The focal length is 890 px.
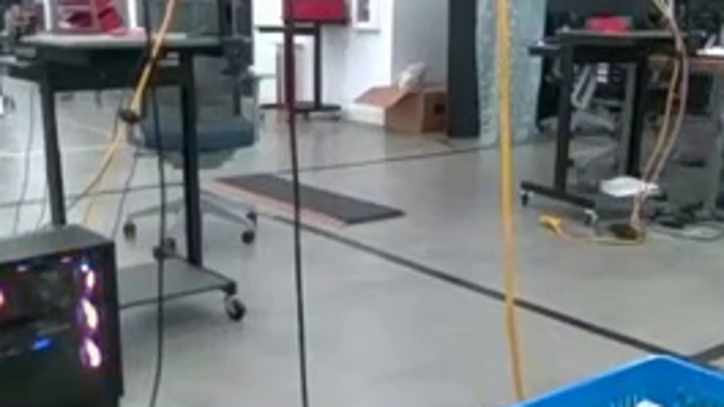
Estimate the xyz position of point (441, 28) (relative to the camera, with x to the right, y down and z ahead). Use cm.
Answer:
(51.2, -112.6, 590.4)

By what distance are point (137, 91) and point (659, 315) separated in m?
1.79

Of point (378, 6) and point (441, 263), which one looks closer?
point (441, 263)

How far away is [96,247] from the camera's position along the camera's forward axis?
2237 mm

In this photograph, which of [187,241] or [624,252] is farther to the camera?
[624,252]

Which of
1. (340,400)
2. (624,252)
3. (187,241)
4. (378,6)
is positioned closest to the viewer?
(340,400)

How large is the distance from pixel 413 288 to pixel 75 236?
1398 mm

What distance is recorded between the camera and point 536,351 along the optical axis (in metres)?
2.63

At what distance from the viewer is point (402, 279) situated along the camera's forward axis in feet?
11.07

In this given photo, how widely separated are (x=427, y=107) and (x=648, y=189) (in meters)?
2.17

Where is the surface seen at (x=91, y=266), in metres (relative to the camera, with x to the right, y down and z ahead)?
(-0.689, 0.162, 2.235)

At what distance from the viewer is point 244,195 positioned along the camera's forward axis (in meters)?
4.57

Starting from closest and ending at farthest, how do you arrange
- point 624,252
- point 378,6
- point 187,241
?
point 187,241, point 624,252, point 378,6

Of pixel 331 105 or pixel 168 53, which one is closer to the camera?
pixel 168 53

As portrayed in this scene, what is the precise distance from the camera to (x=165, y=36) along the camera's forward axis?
2.55 meters

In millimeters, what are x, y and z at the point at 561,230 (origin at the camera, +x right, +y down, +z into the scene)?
(877, 126, 3926)

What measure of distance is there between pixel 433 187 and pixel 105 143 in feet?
5.47

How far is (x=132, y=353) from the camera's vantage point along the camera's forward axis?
8.707 feet

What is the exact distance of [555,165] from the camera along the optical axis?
434.6 centimetres

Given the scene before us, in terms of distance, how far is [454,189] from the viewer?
179.49 inches

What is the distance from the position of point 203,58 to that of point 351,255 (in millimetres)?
1191

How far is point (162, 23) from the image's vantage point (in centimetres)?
253.0

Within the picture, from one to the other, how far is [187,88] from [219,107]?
207 millimetres
